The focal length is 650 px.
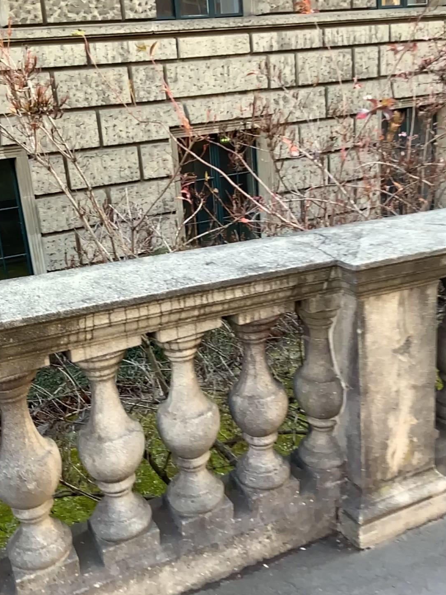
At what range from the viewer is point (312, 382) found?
88.7 inches

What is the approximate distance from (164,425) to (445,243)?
3.39ft

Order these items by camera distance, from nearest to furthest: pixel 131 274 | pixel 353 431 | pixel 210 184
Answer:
pixel 131 274 < pixel 353 431 < pixel 210 184

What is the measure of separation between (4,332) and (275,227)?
1.19 meters

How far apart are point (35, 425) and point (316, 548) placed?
1.08 metres

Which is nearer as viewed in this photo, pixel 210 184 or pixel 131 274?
pixel 131 274

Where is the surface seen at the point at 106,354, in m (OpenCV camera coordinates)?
(-0.33, 0.16, 1.82)

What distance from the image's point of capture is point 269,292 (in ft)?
6.28

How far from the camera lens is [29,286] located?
1708 mm

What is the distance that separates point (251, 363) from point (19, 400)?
0.71m

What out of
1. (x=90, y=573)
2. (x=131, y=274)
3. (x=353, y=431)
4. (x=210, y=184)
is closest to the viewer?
(x=131, y=274)

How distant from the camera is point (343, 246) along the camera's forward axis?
2.01 meters

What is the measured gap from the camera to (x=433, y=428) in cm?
254

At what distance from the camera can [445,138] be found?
2724 millimetres

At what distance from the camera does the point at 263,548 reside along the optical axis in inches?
87.1

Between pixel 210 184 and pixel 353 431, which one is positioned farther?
pixel 210 184

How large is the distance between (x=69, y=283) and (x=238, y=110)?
1.73 metres

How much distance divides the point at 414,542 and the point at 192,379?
0.99 metres

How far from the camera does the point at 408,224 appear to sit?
2232 millimetres

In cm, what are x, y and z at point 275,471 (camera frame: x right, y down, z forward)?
(18, 59, 223)

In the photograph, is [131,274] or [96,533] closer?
[131,274]

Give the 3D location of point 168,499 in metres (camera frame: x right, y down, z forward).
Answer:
(-0.18, 0.65, 2.14)

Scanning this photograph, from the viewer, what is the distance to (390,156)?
2475 millimetres
